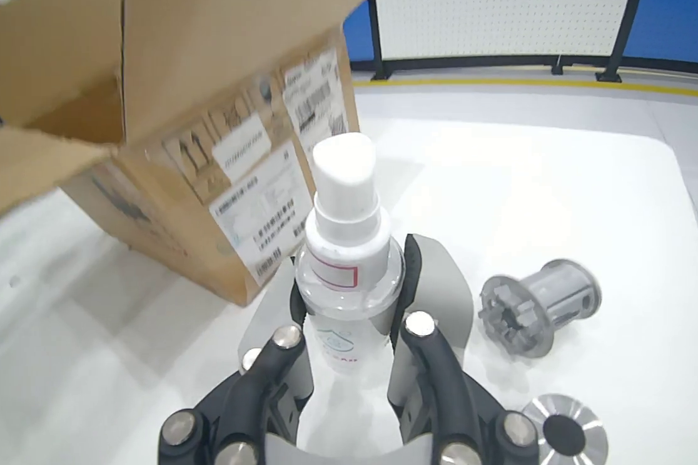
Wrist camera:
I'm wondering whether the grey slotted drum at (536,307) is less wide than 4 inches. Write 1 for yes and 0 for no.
1
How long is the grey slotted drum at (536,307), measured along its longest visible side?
3.1 inches
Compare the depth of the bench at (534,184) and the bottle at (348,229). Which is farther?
The bench
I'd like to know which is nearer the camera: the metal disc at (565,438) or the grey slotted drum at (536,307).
The metal disc
